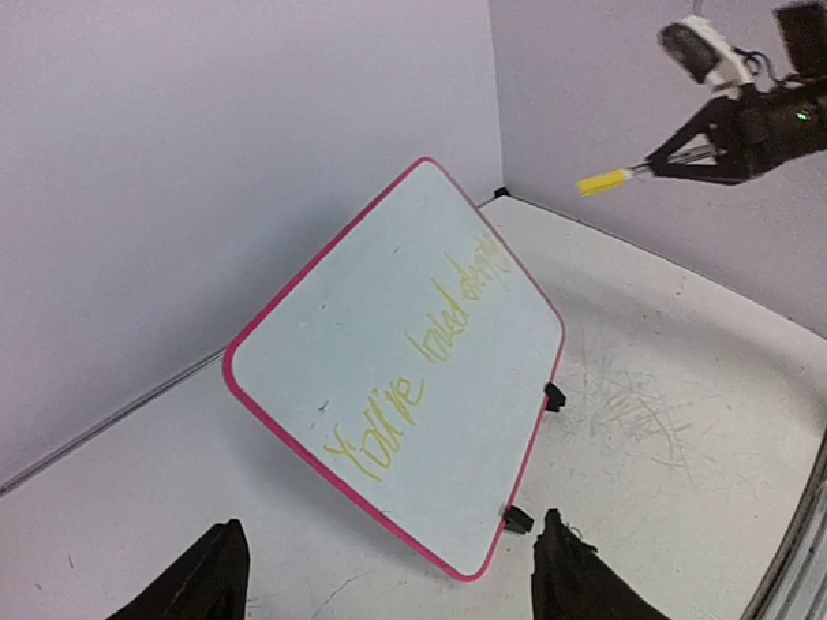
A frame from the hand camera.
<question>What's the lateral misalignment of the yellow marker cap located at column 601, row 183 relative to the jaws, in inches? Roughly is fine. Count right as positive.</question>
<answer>7</answer>
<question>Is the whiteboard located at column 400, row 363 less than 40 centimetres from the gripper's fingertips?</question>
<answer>Yep</answer>
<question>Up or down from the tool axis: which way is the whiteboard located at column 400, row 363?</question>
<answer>down</answer>
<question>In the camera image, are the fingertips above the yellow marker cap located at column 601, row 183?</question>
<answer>Nope</answer>
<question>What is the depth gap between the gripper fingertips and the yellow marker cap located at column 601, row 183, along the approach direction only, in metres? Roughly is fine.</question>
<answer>0.32</answer>
